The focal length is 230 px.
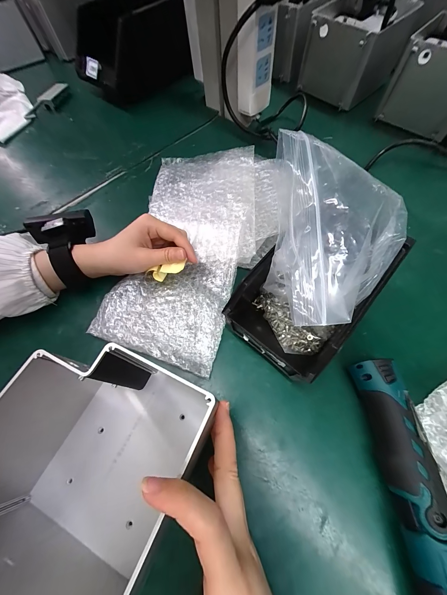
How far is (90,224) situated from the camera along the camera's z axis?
1.037 feet

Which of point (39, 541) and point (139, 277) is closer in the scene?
point (39, 541)

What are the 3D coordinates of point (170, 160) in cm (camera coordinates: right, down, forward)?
(-9.2, -23.7, 40.2)

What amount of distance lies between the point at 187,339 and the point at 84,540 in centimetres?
18.6

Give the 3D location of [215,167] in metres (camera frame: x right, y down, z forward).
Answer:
(-0.012, -0.206, 0.367)

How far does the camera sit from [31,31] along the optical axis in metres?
0.614

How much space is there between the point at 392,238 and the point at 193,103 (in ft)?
1.700

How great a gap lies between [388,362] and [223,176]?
12.67 inches

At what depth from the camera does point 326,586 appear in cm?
18.1

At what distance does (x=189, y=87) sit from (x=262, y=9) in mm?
241

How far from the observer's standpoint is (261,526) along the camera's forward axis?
0.196 meters

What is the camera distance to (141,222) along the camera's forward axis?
264mm

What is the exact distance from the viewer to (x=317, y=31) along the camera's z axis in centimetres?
39.6

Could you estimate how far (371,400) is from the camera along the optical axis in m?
0.215

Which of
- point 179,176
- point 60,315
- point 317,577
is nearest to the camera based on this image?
point 317,577

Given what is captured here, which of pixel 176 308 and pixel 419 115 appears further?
pixel 419 115

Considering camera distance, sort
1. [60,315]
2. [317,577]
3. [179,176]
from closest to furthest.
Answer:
[317,577] → [60,315] → [179,176]

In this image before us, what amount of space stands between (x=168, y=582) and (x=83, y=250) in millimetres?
323

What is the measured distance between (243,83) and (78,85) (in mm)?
406

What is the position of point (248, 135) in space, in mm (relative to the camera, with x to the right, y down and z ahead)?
(44, -285, 409)

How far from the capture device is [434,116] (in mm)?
378

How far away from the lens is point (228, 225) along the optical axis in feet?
0.977
